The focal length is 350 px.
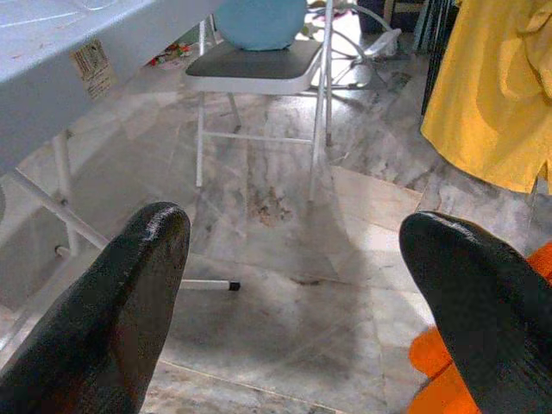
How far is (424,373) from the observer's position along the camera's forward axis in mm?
748

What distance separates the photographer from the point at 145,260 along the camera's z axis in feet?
0.231

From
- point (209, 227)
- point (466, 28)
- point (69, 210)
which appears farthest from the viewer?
point (209, 227)

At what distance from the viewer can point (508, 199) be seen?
1.074 metres

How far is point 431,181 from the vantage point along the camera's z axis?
115.1 cm

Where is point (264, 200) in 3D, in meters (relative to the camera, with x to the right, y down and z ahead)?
(-0.046, -0.026, 1.136)

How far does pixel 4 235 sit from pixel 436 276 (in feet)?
4.450

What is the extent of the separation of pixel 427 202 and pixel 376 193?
0.157 m

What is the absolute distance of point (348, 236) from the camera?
1011 millimetres

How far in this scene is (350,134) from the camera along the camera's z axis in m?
1.375

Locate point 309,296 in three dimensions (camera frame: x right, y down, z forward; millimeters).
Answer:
(78, 223, 888)

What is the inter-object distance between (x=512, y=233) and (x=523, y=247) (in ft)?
0.169

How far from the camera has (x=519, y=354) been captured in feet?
0.200

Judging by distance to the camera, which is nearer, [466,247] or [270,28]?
[466,247]

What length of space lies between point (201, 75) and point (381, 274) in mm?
715

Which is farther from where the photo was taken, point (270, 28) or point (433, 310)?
point (270, 28)

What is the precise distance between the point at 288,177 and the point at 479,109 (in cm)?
59.9

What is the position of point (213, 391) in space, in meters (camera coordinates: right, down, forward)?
(-0.140, 0.392, 0.746)

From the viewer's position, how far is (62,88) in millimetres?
257

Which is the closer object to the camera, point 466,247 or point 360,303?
point 466,247

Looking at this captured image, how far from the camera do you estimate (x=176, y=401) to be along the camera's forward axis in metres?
0.735

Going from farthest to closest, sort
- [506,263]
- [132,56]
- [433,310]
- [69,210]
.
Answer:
[69,210] → [132,56] → [433,310] → [506,263]

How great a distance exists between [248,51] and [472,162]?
72.3 centimetres
